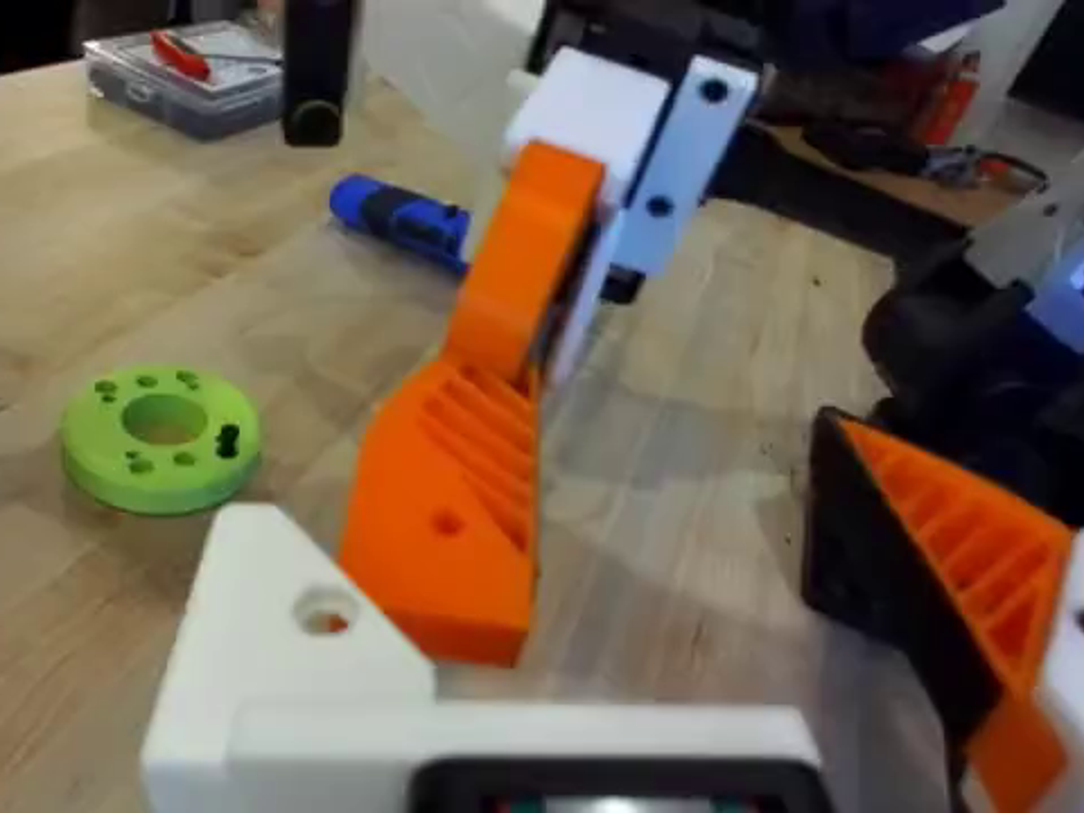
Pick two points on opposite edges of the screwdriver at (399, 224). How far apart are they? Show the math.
Physical size ≈ 4.1 cm
Endpoints: (390, 246), (412, 194)
Apparent size = sqrt((412 - 390)^2 + (246 - 194)^2) = 56 px
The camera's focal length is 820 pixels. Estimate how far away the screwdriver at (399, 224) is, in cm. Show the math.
Depth = focal length * physical size / apparent size = 820 * 4.1 / 56 = 60.0 cm
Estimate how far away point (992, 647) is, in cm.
11.1
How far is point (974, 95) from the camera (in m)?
1.826
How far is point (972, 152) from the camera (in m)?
1.838
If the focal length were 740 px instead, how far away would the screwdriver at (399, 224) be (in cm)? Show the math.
Depth = focal length * physical size / apparent size = 740 * 4.1 / 56 = 54.2 cm
